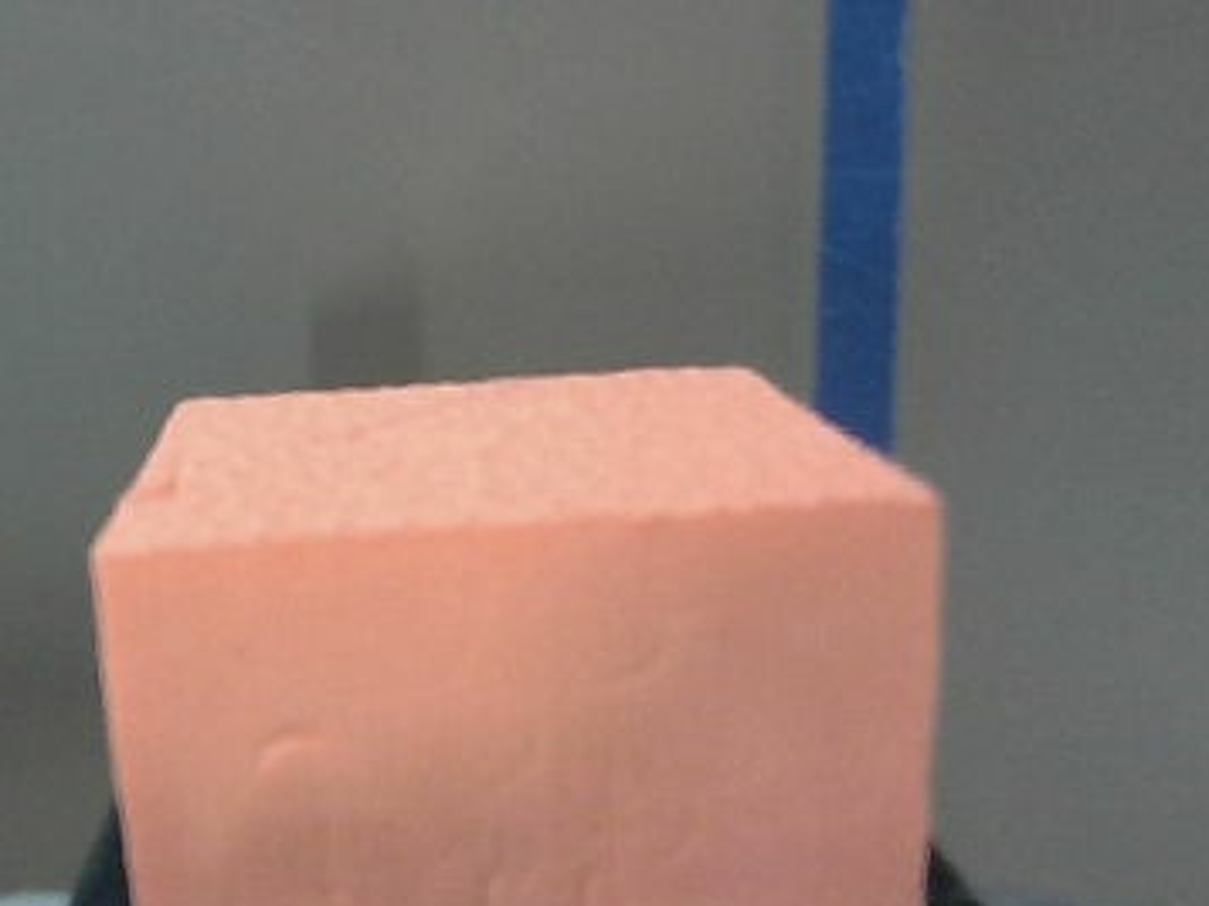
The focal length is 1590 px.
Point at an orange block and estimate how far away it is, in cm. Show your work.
Position in the image: (524, 690)
Opposite edges: (123, 809), (925, 809)
Span in pixels = 925 - 123 = 802 px
Actual span ≈ 5.8 cm
Distance from the camera = focal length · actual span / span in pixels = 1590 · 5.8 / 802 = 11.5 cm
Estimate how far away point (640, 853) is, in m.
0.116
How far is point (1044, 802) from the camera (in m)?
0.203
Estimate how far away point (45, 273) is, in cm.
19.4
